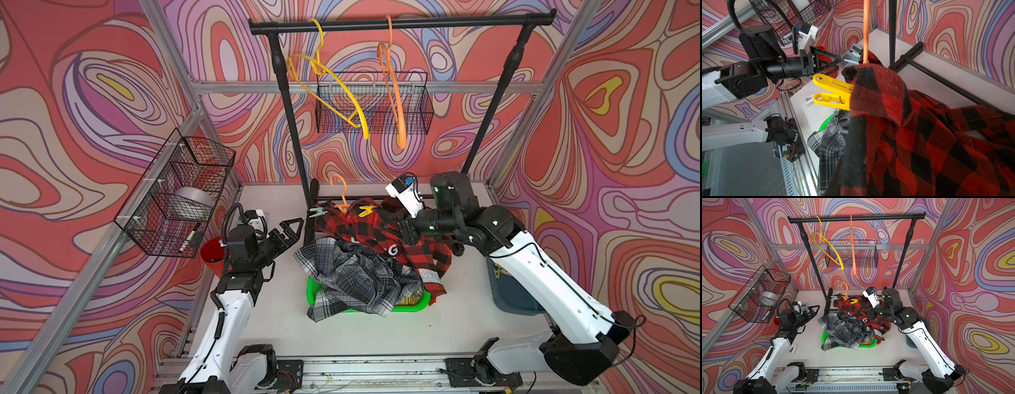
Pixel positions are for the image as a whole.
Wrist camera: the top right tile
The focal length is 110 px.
Relative to the camera, the spot at <937, 79> sits at a depth of 439 mm.
The camera is separated from the spot at <832, 156> by 268 mm.
The spot at <803, 74> lies at roughly 296 mm from the camera.
